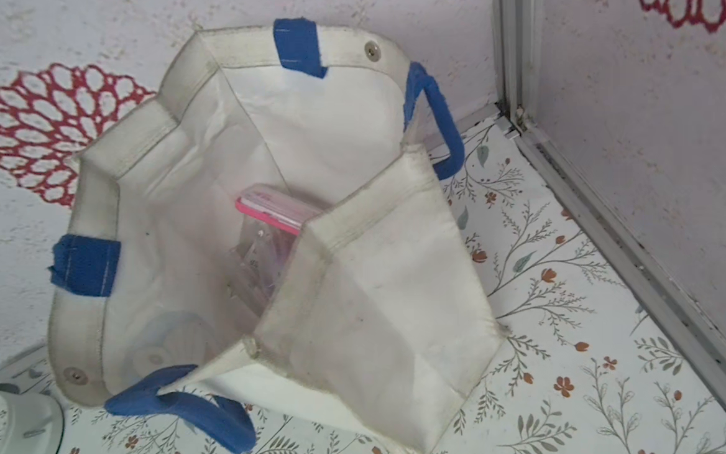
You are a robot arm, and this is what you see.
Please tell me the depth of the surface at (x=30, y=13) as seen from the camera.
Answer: About 39.7 centimeters from the camera.
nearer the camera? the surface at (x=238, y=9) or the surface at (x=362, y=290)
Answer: The nearer one is the surface at (x=362, y=290).
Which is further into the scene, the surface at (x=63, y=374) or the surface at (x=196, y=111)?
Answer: Farther: the surface at (x=196, y=111)
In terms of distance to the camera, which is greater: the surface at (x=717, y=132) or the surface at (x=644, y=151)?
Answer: Probably the surface at (x=644, y=151).
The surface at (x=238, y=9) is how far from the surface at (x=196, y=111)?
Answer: Best guess: 11.5 centimeters.
